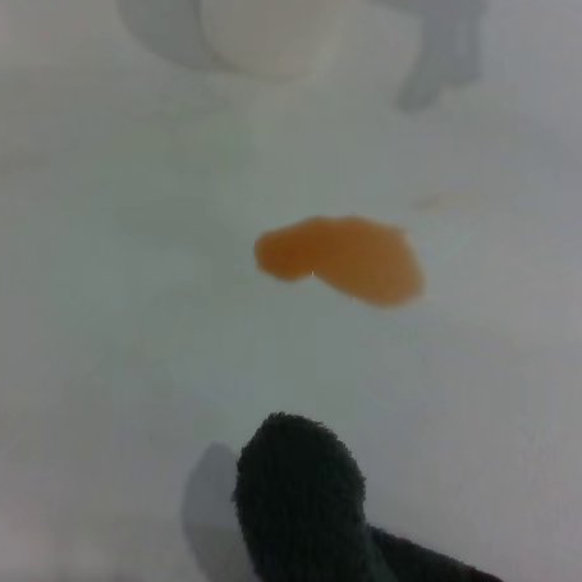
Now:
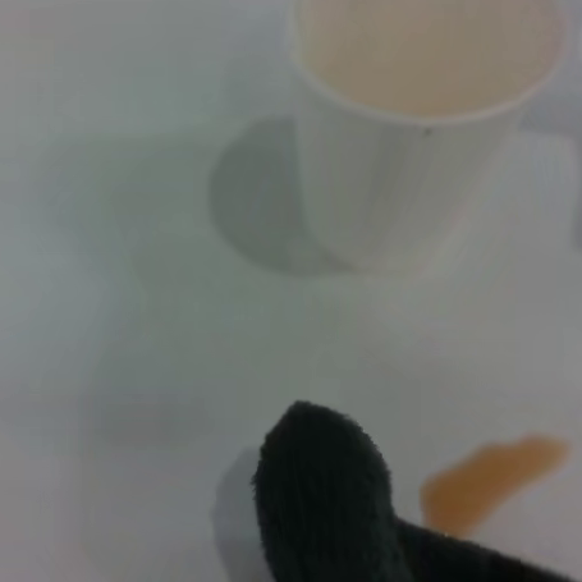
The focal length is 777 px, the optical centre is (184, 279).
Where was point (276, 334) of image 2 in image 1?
[158, 110]
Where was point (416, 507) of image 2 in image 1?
[248, 255]
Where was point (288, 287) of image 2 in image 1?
[176, 75]
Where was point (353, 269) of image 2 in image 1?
[236, 71]
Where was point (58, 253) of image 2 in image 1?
out of view
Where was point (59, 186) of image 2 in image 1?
out of view
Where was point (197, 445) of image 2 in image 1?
[72, 184]
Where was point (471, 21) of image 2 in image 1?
out of view
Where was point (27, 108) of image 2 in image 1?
out of view
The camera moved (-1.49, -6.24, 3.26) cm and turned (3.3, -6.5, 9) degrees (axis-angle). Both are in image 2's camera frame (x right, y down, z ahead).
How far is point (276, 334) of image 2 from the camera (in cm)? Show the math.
Match in image 1: (158, 110)
Lens distortion: small
Corrected for the turn = (158, 110) rotated by (-3.3, 6.5, -9) degrees = (223, 155)
Shift in y = 155 − 334 = -179 px
Pixels from centre = 155 − 279 = -124 px
Depth = (focal length × move down − pixels from centre × move ahead) / shift = (777 × (-6.24) − (-124) × 3.26) / (-179) = (-4848.48 − (-404.24)) / (-179) = -4444.24 / (-179) = 24.8 cm
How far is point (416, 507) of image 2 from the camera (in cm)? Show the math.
Match in image 1: (248, 255)
Lens distortion: small
Corrected for the turn = (248, 255) rotated by (-3.3, 6.5, -9) degrees = (336, 283)
Shift in y = 283 − 507 = -224 px
Pixels from centre = 283 − 279 = 4 px
Depth = (focal length × move down − pixels from centre × move ahead) / shift = (777 × (-6.24) − 4 × 3.26) / (-224) = (-4848.48 − 13.04) / (-224) = -4861.52 / (-224) = 21.7 cm
